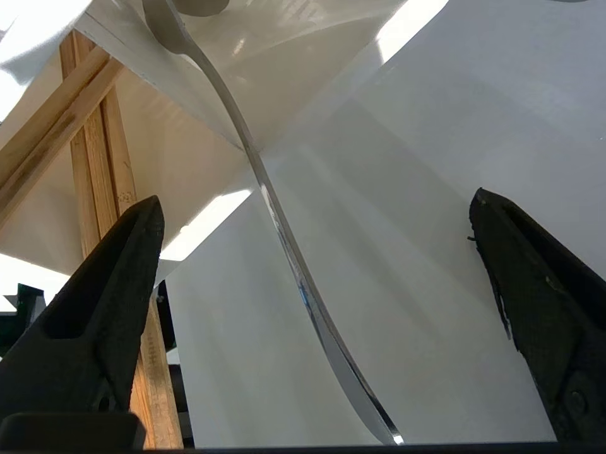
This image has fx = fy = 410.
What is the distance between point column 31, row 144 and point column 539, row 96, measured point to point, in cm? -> 17.0 cm.
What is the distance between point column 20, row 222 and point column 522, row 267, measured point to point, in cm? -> 15.0 cm.
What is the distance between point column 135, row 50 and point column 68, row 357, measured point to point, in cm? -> 8.9 cm.
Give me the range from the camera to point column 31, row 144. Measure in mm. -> 138 mm.
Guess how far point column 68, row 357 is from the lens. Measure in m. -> 0.067 m.
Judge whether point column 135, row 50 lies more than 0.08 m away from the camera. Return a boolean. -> True
